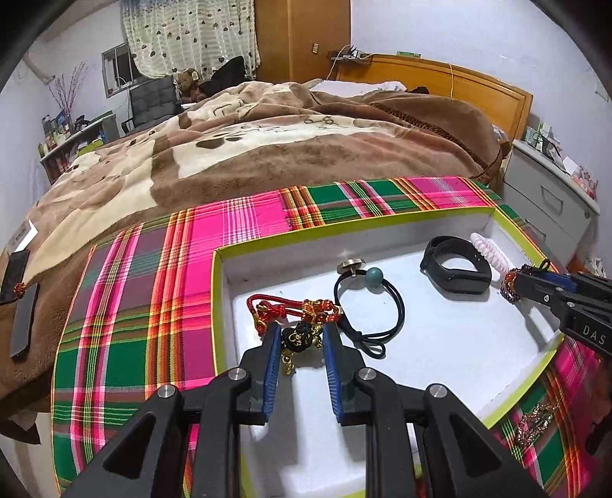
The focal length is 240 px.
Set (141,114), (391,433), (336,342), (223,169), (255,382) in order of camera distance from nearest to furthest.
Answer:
(391,433) → (255,382) → (336,342) → (223,169) → (141,114)

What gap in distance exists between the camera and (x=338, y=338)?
103mm

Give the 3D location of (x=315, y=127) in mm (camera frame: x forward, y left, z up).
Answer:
(640, -39, 436)

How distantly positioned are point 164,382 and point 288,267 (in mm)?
115

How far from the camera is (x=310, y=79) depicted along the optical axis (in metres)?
1.393

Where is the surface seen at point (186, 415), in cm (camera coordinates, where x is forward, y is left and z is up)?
(6.2, 4.0, -5.1)

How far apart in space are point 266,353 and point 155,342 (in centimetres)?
9.6

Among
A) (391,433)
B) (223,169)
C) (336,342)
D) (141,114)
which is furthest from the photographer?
(141,114)

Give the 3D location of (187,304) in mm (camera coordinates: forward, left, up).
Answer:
(154, 84, -26)

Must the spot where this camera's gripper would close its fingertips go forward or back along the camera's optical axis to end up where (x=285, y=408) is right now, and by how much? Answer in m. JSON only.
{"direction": "back", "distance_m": 0.022}

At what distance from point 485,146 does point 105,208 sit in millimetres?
1052

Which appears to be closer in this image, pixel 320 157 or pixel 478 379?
pixel 478 379

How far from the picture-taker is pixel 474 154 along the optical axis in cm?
53.0

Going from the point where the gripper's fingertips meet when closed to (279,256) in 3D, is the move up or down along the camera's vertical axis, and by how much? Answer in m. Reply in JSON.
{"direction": "up", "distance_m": 0.042}

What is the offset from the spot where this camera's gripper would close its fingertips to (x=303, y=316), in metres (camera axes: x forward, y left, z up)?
(0.010, 0.000, 0.005)

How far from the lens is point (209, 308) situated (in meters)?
0.152

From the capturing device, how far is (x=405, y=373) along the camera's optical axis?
11.8 centimetres

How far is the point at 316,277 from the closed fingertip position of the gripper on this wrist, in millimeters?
48

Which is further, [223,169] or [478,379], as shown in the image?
[223,169]

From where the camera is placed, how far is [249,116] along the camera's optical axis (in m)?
0.739

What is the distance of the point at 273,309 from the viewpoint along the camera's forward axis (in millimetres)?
142

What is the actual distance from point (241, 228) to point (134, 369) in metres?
0.151

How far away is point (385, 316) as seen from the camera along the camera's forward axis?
0.143m

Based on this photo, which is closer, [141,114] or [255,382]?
[255,382]

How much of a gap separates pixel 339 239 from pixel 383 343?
0.077 metres

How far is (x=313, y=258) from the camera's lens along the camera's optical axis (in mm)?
166

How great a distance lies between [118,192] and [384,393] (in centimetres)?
60.5
